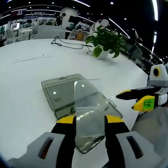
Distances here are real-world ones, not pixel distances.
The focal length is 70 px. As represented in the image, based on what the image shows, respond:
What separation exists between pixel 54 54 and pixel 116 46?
484 mm

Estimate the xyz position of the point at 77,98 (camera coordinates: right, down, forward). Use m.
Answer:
(-0.012, 0.027, 0.134)

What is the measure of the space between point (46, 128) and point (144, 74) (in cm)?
154.4

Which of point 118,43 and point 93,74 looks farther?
point 118,43

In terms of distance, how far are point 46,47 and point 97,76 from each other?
0.488 meters

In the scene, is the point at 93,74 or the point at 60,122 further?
the point at 93,74

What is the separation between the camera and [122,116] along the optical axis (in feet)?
0.605

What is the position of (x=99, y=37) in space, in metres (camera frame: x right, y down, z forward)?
(0.125, -0.388, 0.513)

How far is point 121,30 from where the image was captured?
3.484 metres

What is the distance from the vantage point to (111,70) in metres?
0.525

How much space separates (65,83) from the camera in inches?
9.99

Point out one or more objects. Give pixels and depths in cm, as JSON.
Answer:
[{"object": "box", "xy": [59, 93], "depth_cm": 21.5}]

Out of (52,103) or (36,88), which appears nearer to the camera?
(52,103)

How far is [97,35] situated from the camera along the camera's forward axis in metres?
0.526

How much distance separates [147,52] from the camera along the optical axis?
10.363 feet

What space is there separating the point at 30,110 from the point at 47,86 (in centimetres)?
9.5

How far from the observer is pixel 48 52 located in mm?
447

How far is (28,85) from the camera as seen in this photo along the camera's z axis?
0.714ft
